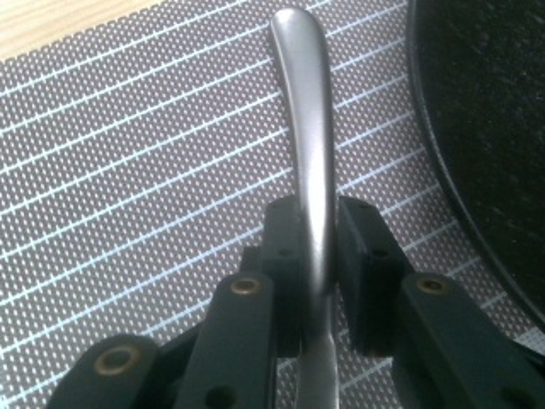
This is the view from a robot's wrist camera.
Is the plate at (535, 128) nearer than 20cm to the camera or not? Yep.
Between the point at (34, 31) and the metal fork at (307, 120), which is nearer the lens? The metal fork at (307, 120).
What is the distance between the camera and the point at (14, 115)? Approximately 0.117m.
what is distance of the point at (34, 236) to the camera Approximately 0.108m.
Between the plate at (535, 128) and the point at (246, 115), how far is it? Approximately 0.087m.
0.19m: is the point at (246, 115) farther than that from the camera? Nope.
